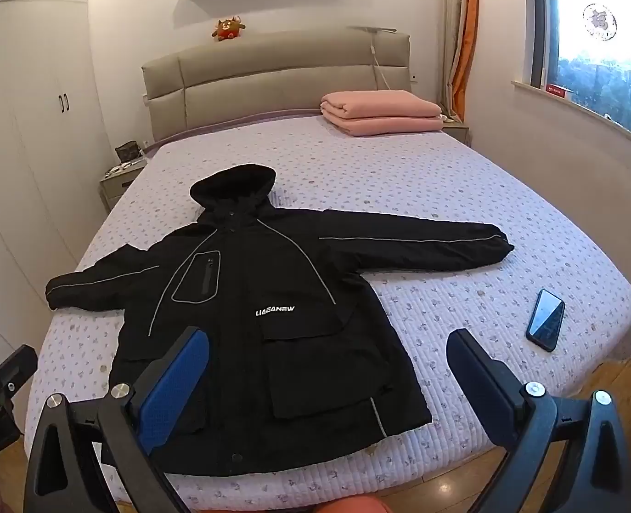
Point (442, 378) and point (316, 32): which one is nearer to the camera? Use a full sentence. Of point (442, 378) and point (316, 32), nearest the camera position is point (442, 378).
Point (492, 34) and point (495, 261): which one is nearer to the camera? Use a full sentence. Of point (492, 34) and point (495, 261), nearest the camera position is point (495, 261).
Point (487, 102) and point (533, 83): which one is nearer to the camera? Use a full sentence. Of point (487, 102) and point (533, 83), nearest the camera position is point (533, 83).
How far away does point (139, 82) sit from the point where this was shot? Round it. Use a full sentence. As far as I can tell, point (139, 82) is 1.7 m from the camera.
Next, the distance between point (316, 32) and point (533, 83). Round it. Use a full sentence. The distance separating point (316, 32) and point (533, 83) is roughly 1.6 m.
